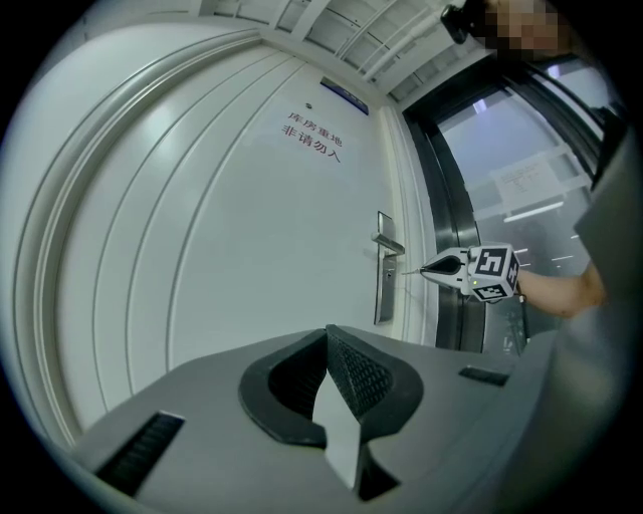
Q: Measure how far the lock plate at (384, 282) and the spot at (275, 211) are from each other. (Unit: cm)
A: 33.0 cm
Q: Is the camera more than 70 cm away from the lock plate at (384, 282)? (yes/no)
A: no
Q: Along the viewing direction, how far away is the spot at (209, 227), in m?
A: 0.216 m
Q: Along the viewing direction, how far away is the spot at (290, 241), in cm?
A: 29.0 cm
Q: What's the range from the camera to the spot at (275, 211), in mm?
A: 283 mm
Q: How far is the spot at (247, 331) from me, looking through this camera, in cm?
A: 22.2 cm
